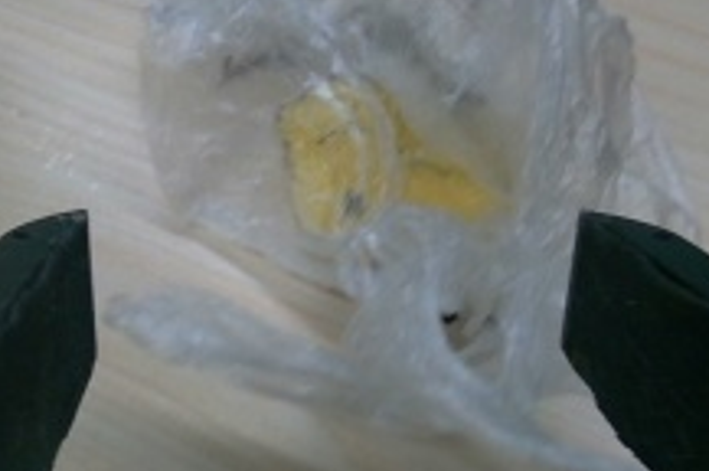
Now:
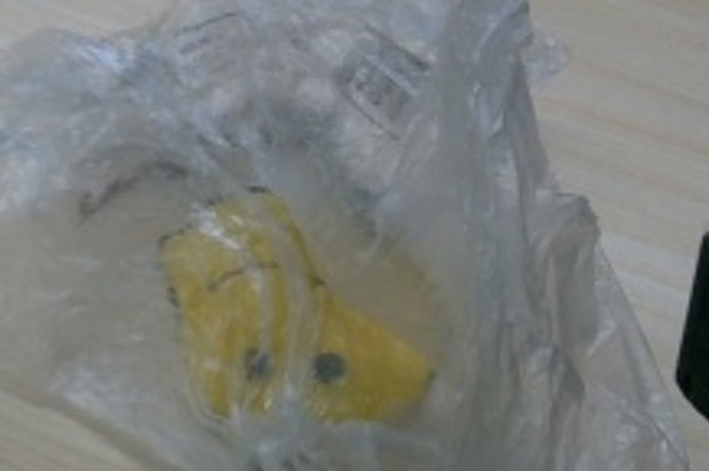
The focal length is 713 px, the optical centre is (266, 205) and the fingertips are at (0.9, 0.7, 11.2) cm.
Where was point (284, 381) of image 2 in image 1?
[376, 213]
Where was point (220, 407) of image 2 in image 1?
[325, 227]
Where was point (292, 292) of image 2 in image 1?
[384, 149]
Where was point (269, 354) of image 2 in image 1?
[364, 194]
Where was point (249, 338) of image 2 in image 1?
[350, 178]
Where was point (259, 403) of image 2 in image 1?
[355, 226]
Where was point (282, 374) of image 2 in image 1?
[374, 209]
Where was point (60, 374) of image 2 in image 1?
[195, 204]
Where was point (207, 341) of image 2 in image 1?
[316, 180]
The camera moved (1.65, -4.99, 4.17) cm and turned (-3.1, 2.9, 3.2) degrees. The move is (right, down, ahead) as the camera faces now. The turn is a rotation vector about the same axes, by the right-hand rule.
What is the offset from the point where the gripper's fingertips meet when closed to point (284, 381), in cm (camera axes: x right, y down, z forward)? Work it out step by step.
Same point in image 1: (376, 213)
Lens distortion: small
Without the rotation = (376, 213) rotated by (3.1, -2.9, -3.2) degrees = (339, 169)
Shift in y = 169 - 381 = -212 px
Pixels from centre = 169 - 205 = -36 px
Depth = (focal length * move down - pixels from centre * move ahead) / shift = (713 * (-4.99) - (-36) * 4.17) / (-212) = (-3557.87 - (-150.12)) / (-212) = -3407.75 / (-212) = 16.1 cm
Right of the camera = (x - centre x) * depth / focal length = (284 - 266) * 16.1 / 713 = 0.4 cm
Down from the camera = (y - centre y) * depth / focal length = (381 - 205) * 16.1 / 713 = 4.0 cm
From the fingertips = (right, down, depth) - fingertips = (0.4, 4.0, 16.1) - (0.9, 0.7, 11.2) = (-0.5, 3.3, 4.9) cm
Between the fingers? no
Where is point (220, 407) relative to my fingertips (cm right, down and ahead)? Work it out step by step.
Same point in image 1: (325, 227)
Lens distortion: small
Without the rotation = (325, 227) rotated by (3.1, -2.9, -3.2) degrees = (289, 186)
Shift in y = 186 - 407 = -221 px
Pixels from centre = 186 - 205 = -19 px
Depth = (focal length * move down - pixels from centre * move ahead) / shift = (713 * (-4.99) - (-19) * 4.17) / (-221) = (-3557.87 - (-79.23)) / (-221) = -3478.64 / (-221) = 15.7 cm
Right of the camera = (x - centre x) * depth / focal length = (220 - 266) * 15.7 / 713 = -1.0 cm
Down from the camera = (y - centre y) * depth / focal length = (407 - 205) * 15.7 / 713 = 4.4 cm
From the fingertips = (right, down, depth) - fingertips = (-1.0, 4.4, 15.7) - (0.9, 0.7, 11.2) = (-1.9, 3.7, 4.5) cm
Between the fingers? no
